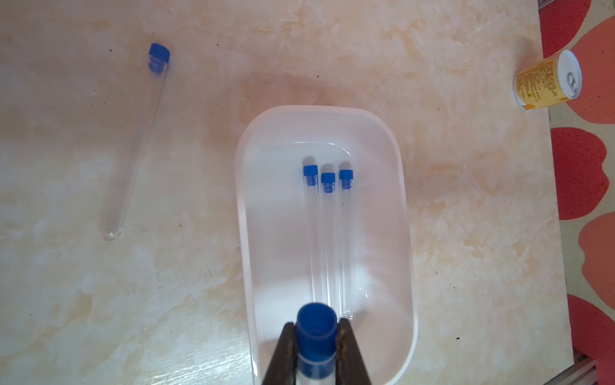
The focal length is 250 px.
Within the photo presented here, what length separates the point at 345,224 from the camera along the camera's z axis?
0.968 feet

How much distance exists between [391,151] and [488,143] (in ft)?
0.89

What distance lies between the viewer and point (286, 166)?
0.27 metres

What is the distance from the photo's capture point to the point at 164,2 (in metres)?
0.23

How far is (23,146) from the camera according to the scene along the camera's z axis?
0.19 m

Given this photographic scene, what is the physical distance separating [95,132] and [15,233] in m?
0.09

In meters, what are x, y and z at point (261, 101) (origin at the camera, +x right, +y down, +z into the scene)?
(-0.049, -0.090, 0.267)

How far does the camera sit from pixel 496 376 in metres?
0.39

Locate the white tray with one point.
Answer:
(249,203)

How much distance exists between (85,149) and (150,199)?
0.200 ft

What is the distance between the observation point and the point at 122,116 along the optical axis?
0.716 ft

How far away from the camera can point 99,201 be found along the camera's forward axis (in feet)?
0.69

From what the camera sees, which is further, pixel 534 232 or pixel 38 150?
pixel 534 232

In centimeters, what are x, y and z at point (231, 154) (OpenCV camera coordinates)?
(-7.6, -3.6, 25.2)

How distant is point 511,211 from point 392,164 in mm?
319

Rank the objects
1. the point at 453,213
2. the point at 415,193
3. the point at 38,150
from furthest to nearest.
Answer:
the point at 453,213, the point at 415,193, the point at 38,150

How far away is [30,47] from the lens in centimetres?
19.6

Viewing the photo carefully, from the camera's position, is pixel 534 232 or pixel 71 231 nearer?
pixel 71 231
